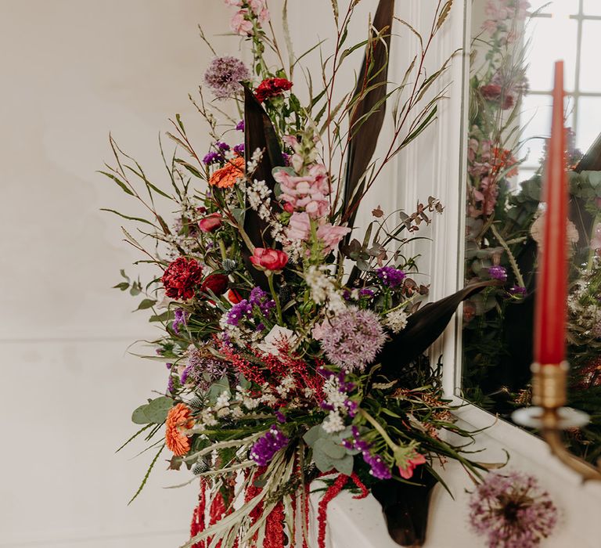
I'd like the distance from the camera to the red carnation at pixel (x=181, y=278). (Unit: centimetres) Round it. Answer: 114 centimetres or so.
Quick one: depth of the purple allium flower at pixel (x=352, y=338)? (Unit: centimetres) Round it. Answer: The depth is 99 centimetres.
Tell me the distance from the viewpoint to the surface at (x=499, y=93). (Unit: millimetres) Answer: 1063 millimetres.
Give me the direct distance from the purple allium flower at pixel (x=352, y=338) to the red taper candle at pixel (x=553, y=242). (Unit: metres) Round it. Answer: Roughly 0.36 metres.
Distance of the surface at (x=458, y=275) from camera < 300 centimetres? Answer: Yes
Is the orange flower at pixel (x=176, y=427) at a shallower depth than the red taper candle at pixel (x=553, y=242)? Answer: No
